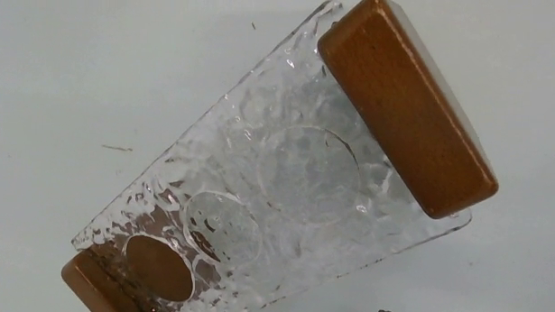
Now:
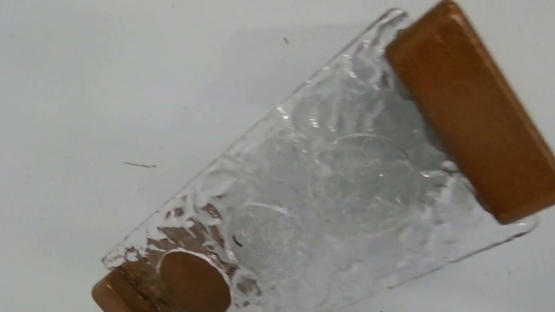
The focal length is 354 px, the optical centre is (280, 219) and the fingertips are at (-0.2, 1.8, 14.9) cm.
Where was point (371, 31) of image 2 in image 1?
[309, 23]
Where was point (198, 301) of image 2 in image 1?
[163, 284]
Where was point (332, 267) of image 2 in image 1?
[284, 255]
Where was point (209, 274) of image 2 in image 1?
[171, 258]
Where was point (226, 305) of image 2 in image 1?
[189, 288]
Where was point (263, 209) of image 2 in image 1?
[217, 197]
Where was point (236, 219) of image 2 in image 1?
[193, 206]
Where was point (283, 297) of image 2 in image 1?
[241, 282]
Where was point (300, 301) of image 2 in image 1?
[256, 287]
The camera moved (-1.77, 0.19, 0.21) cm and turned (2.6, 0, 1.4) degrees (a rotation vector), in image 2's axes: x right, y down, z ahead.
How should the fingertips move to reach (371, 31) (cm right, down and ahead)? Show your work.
Same point in image 1: (309, 23)
Lens distortion: small
Corrected for the turn = (309, 23) rotated by (-2.6, 0, -1.4) degrees = (304, 43)
Disparity in x = 304 - 371 = -67 px
Pixels from centre = 304 - 280 = 24 px
Depth = (focal length * move right - pixels from centre * move ahead) / disparity = (354 * (-1.77) - 24 * 0.21) / (-67) = (-626.58 - 5.04) / (-67) = -631.62 / (-67) = 9.4 cm
Right of the camera = (x - centre x) * depth / focal length = (371 - 280) * 9.4 / 354 = 2.4 cm
Down from the camera = (y - centre y) * depth / focal length = (31 - 219) * 9.4 / 354 = -5.0 cm
From the fingertips = (right, down, depth) - fingertips = (2.4, -5.0, 9.4) - (-0.2, 1.8, 14.9) = (2.6, -6.8, -5.5) cm
Between the fingers? no
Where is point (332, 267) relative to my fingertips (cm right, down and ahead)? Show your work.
Same point in image 1: (284, 255)
Lens distortion: small
Corrected for the turn = (284, 255) rotated by (-2.6, 0, -1.4) degrees = (285, 271)
Disparity in x = 285 - 332 = -47 px
Pixels from centre = 285 - 280 = 5 px
Depth = (focal length * move right - pixels from centre * move ahead) / disparity = (354 * (-1.77) - 5 * 0.21) / (-47) = (-626.58 - 1.05) / (-47) = -627.63 / (-47) = 13.4 cm
Right of the camera = (x - centre x) * depth / focal length = (332 - 280) * 13.4 / 354 = 2.0 cm
Down from the camera = (y - centre y) * depth / focal length = (267 - 219) * 13.4 / 354 = 1.8 cm
From the fingertips = (right, down, depth) - fingertips = (2.0, 1.8, 13.4) - (-0.2, 1.8, 14.9) = (2.2, 0.0, -1.5) cm
Between the fingers? maybe
